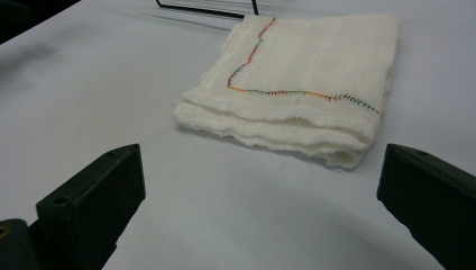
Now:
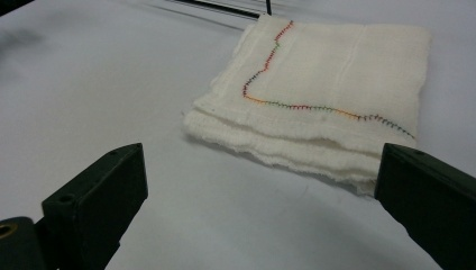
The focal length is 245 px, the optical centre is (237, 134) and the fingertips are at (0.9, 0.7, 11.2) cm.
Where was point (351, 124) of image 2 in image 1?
[322, 104]
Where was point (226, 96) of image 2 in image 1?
[212, 88]
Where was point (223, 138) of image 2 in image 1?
[209, 125]
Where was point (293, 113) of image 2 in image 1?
[271, 98]
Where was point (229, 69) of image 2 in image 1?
[216, 64]
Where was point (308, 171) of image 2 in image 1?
[284, 149]
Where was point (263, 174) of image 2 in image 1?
[244, 155]
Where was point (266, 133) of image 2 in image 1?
[246, 117]
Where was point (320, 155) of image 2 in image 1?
[294, 133]
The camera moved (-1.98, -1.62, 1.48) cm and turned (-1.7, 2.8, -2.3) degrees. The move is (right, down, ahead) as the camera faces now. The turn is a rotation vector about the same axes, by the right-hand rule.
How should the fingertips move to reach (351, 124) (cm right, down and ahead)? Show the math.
Same point in image 1: (322, 104)
Lens distortion: small
Without the rotation = (322, 104) rotated by (1.7, -2.8, 2.3) degrees = (310, 100)
Disparity in x = 310 − 351 = -41 px
Pixels from centre = 310 − 237 = 73 px
Depth = (focal length × move right − pixels from centre × move ahead) ÷ disparity = (245 × (-1.98) − 73 × 1.48) ÷ (-41) = (-485.1 − 108.04) ÷ (-41) = -593.14 ÷ (-41) = 14.5 cm
Right of the camera = (x − centre x) × depth ÷ focal length = (351 − 237) × 14.5 ÷ 245 = 6.7 cm
Down from the camera = (y − centre y) × depth ÷ focal length = (124 − 134) × 14.5 ÷ 245 = -0.6 cm
Offset = (right, down, depth) − fingertips = (6.7, -0.6, 14.5) − (0.9, 0.7, 11.2) = (5.8, -1.3, 3.3) cm
Between the fingers? no
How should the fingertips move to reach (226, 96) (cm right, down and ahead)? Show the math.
Same point in image 1: (212, 88)
Lens distortion: small
Without the rotation = (212, 88) rotated by (1.7, -2.8, 2.3) degrees = (202, 79)
Disparity in x = 202 − 226 = -24 px
Pixels from centre = 202 − 237 = -35 px
Depth = (focal length × move right − pixels from centre × move ahead) ÷ disparity = (245 × (-1.98) − (-35) × 1.48) ÷ (-24) = (-485.1 − (-51.8)) ÷ (-24) = -433.3 ÷ (-24) = 18.1 cm
Right of the camera = (x − centre x) × depth ÷ focal length = (226 − 237) × 18.1 ÷ 245 = -0.8 cm
Down from the camera = (y − centre y) × depth ÷ focal length = (96 − 134) × 18.1 ÷ 245 = -2.8 cm
Offset = (right, down, depth) − fingertips = (-0.8, -2.8, 18.1) − (0.9, 0.7, 11.2) = (-1.7, -3.5, 6.9) cm
Between the fingers? no
